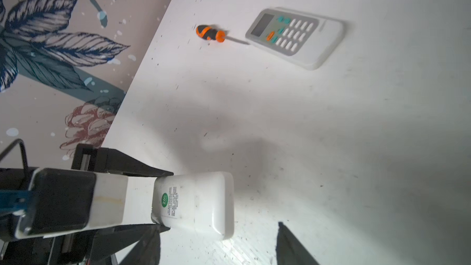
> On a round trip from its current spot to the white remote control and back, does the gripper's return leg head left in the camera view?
yes
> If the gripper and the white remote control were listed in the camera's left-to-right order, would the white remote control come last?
yes
